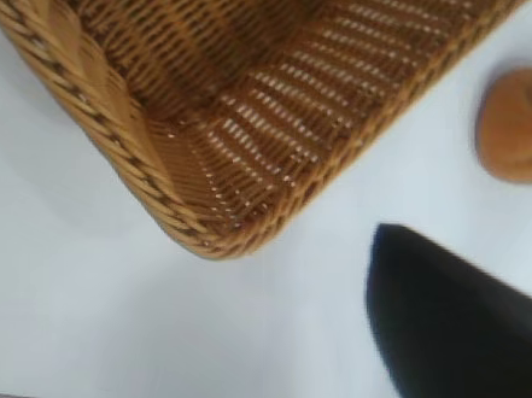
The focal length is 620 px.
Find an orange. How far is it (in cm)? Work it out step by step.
Position in the image: (516, 124)
Opposite edges: (513, 64), (513, 182)
Size in pixels = 182 - 64 = 118 px
Physical size ≈ 9.6 cm
Distance = focal length * physical size / size in pixels = 620 * 9.6 / 118 = 50.4 cm
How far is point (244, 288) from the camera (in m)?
0.45
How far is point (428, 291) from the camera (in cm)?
10.0
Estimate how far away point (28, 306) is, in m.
0.36
